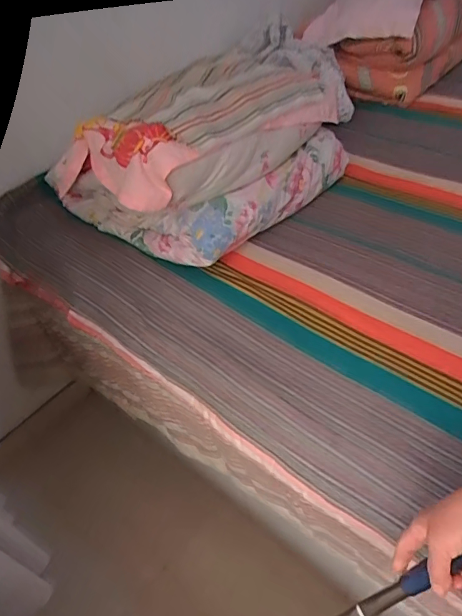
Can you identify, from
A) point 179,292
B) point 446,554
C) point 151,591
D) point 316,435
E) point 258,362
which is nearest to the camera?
point 446,554

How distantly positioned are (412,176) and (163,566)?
3.696 ft

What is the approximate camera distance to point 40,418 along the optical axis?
1.29 metres

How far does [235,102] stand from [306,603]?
1.10 m

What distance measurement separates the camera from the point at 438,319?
800 millimetres

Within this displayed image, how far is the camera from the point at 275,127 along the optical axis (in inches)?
35.22

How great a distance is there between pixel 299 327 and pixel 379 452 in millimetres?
252

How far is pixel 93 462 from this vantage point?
134.3 cm

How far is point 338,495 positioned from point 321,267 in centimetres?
43.6

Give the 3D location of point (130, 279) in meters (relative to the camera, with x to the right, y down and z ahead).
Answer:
(-0.205, -0.058, 0.920)

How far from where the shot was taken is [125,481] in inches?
53.61

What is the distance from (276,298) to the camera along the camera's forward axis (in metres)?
0.86

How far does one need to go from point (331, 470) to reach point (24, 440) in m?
0.97

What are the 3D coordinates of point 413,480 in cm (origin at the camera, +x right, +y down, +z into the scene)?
(24.5, 23.1, 60.7)

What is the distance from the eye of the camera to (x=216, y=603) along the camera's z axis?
107.4 cm

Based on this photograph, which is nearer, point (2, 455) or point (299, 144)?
point (299, 144)

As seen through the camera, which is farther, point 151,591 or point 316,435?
point 151,591

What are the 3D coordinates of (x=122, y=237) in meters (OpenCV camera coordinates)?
(-0.239, -0.154, 0.994)

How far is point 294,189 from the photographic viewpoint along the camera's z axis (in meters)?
0.98

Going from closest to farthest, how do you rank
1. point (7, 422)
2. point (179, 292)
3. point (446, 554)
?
point (446, 554)
point (179, 292)
point (7, 422)

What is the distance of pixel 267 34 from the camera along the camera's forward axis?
3.787 feet

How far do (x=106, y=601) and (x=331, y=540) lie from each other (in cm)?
61.5

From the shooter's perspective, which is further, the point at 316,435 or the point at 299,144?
the point at 299,144
